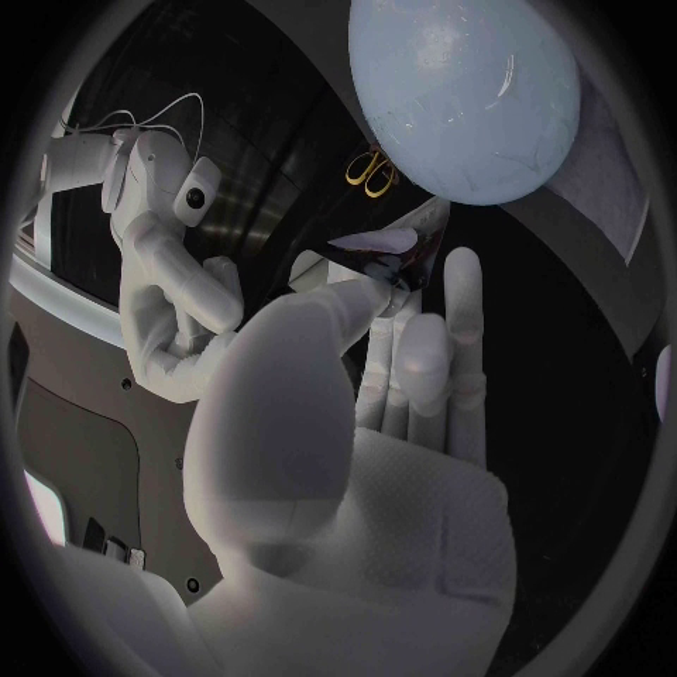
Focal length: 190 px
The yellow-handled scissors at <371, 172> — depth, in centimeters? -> Looks like 32.2 centimeters.
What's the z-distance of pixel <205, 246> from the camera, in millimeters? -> The depth is 933 millimeters.
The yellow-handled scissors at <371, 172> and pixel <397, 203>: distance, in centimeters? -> My estimate is 8.0 centimeters.
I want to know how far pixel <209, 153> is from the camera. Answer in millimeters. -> That's 677 millimeters.
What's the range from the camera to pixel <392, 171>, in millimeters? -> Maybe 311 millimeters.
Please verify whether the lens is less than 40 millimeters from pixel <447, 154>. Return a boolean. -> False
